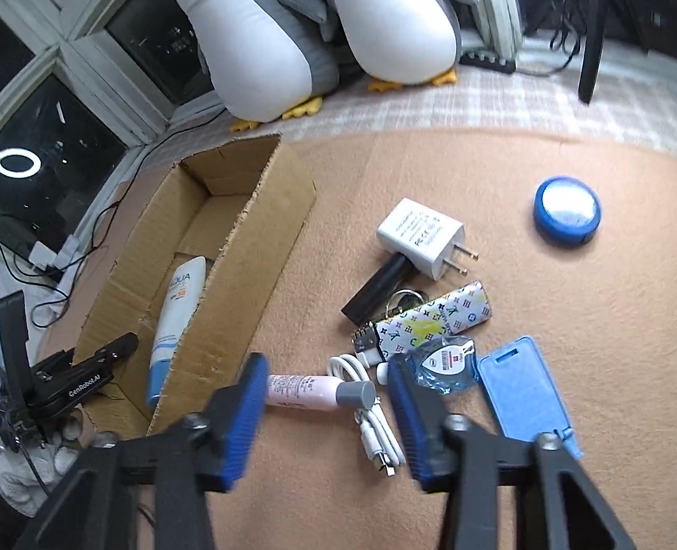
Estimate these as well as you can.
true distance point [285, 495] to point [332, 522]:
3.5 cm.
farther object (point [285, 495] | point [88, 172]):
Point [88, 172].
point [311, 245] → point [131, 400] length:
23.1 cm.
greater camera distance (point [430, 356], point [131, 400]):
Point [131, 400].
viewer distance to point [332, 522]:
14.3 cm.
